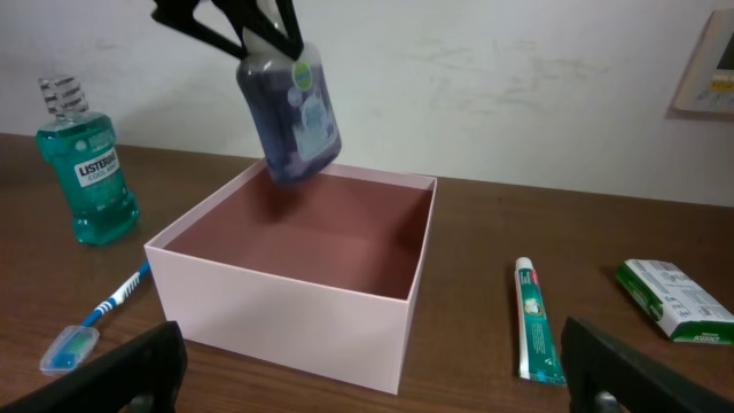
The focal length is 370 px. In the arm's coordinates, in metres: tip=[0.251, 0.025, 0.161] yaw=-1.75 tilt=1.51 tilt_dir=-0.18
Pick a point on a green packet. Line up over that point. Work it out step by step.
Green packet: pixel (689, 314)
Spot straight below the gripper: below the image
Error right in the image ≈ 0.284 m
Error up in the image ≈ 0.169 m
Image right, in the arm's axes = (cos(yaw), sin(yaw)) = (cos(-1.75), sin(-1.75)) = (-0.178, -0.984)
Image up, in the arm's axes = (-sin(yaw), cos(yaw)) = (0.984, -0.178)
Move = error right × image right + error up × image up = 0.284 × (-0.178, -0.984) + 0.169 × (0.984, -0.178) = (0.116, -0.310) m
Goal = tip + move = (0.251, 0.025) + (0.116, -0.310) = (0.367, -0.285) m
Distance to move = √(0.116² + (-0.310)²) = 0.331 m
Lined up already (within 0.02 m)? 0.331 ≥ 0.02, so no
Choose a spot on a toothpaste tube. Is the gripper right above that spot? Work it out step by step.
Toothpaste tube: pixel (541, 368)
Spot straight below the gripper: below the image
Error right in the image ≈ 0.143 m
Error up in the image ≈ 0.125 m
Image right, in the arm's axes = (cos(yaw), sin(yaw)) = (cos(-1.75), sin(-1.75)) = (-0.178, -0.984)
Image up, in the arm's axes = (-sin(yaw), cos(yaw)) = (0.984, -0.178)
Move = error right × image right + error up × image up = 0.143 × (-0.178, -0.984) + 0.125 × (0.984, -0.178) = (0.098, -0.163) m
Goal = tip + move = (0.251, 0.025) + (0.098, -0.163) = (0.349, -0.138) m
Distance to move = √(0.098² + (-0.163)²) = 0.190 m
Lined up (within 0.02 m)? 0.190 ≥ 0.02, so no
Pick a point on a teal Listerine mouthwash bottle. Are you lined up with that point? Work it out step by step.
Teal Listerine mouthwash bottle: pixel (75, 139)
Spot straight below the gripper: below the image
Error right in the image ≈ -0.286 m
Error up in the image ≈ 0.282 m
Image right, in the arm's axes = (cos(yaw), sin(yaw)) = (cos(-1.75), sin(-1.75)) = (-0.178, -0.984)
Image up, in the arm's axes = (-sin(yaw), cos(yaw)) = (0.984, -0.178)
Move = error right × image right + error up × image up = -0.286 × (-0.178, -0.984) + 0.282 × (0.984, -0.178) = (0.328, 0.231) m
Goal = tip + move = (0.251, 0.025) + (0.328, 0.231) = (0.579, 0.256) m
Distance to move = √(0.328² + 0.231²) = 0.401 m
Lined up (within 0.02 m)? 0.401 ≥ 0.02, so no
